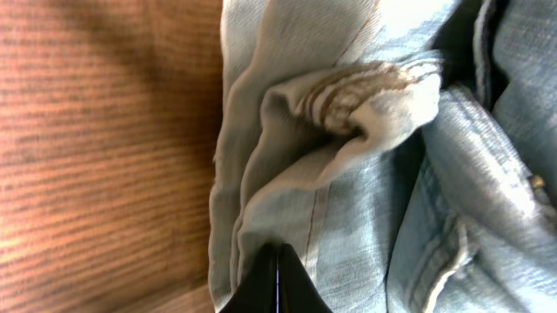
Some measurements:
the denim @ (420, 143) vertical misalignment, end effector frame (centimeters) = 3 up
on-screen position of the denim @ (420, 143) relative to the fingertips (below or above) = above
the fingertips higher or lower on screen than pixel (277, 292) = higher
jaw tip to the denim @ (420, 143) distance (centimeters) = 6
